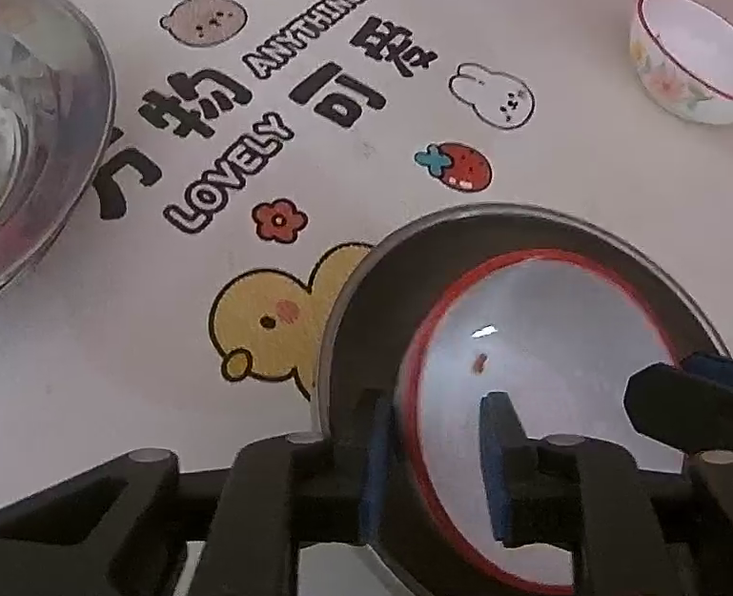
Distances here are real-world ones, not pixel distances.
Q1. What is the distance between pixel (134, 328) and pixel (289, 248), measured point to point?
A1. A straight line from pixel (134, 328) to pixel (289, 248) would be 60 millimeters long.

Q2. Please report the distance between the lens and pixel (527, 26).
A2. The range from the camera to pixel (527, 26) is 351 millimeters.

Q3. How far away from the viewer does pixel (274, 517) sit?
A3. From the viewpoint of this photo, pixel (274, 517) is 81 millimeters away.

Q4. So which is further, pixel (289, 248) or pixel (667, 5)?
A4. Of pixel (289, 248) and pixel (667, 5), the one with the larger depth is pixel (667, 5).

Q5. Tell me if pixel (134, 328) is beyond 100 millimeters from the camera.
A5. Yes

